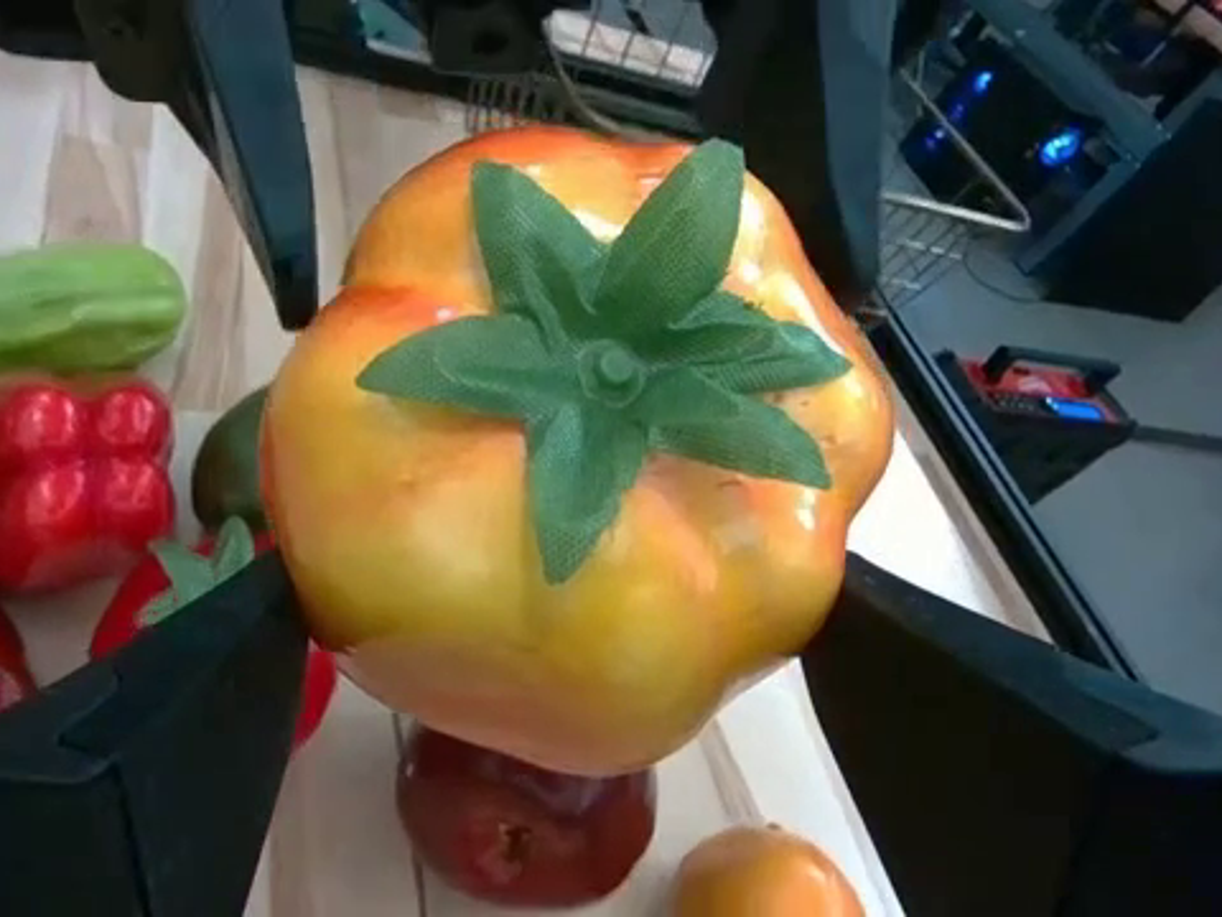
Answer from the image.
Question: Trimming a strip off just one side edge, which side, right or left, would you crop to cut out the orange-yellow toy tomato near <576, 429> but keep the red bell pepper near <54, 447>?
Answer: Right.

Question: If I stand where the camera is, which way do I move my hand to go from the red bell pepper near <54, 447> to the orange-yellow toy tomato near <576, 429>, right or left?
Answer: Right.

